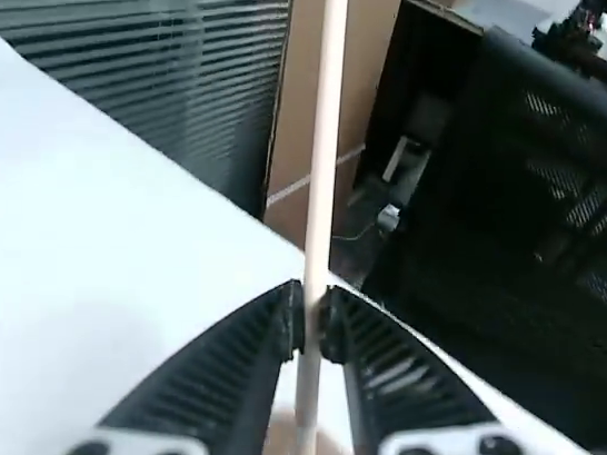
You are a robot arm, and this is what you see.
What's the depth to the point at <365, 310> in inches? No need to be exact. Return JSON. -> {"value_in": 5}
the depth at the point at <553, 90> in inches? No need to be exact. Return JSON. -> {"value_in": 15}
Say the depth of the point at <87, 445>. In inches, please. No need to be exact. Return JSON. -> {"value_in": 3}
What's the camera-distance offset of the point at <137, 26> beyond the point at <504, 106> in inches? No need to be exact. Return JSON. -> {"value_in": 15}
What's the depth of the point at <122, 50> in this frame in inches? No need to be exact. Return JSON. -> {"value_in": 31}
